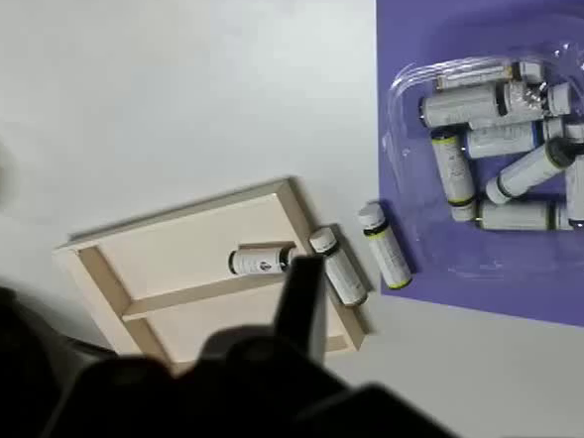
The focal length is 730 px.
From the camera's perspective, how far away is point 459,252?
24.76 inches

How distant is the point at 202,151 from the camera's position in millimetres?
682

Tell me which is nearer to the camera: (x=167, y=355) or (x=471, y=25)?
(x=471, y=25)

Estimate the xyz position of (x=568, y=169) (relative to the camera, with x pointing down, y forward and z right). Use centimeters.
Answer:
(-3.6, 51.9, 20.6)

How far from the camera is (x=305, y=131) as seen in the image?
62.9 cm

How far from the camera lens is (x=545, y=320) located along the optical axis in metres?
0.632

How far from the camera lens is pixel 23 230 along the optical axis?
2.720 ft

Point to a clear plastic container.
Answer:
(514, 259)

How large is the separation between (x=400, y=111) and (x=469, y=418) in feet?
1.120

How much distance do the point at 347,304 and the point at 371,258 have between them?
49 mm

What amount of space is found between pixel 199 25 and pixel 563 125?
30.6cm

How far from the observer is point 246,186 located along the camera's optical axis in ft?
2.247

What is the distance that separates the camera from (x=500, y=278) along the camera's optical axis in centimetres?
62.7

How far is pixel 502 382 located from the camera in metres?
0.689

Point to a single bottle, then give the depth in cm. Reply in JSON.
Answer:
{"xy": [385, 247], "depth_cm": 63.2}

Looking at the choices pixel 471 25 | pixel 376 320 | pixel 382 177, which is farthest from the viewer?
pixel 376 320

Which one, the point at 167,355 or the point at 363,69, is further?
the point at 167,355

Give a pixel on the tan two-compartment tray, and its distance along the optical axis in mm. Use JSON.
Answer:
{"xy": [177, 241], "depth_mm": 747}

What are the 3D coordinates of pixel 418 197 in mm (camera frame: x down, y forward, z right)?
(-18, 617, 109)

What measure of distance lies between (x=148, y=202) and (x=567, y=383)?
0.441 meters
